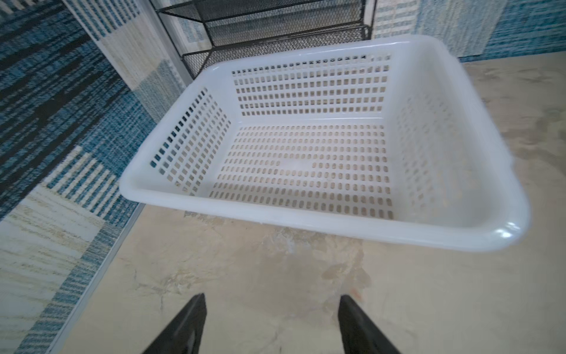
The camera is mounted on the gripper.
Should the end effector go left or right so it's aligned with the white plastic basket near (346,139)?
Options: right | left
right
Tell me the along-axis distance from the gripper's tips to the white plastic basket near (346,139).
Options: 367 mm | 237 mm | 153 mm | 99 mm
237 mm
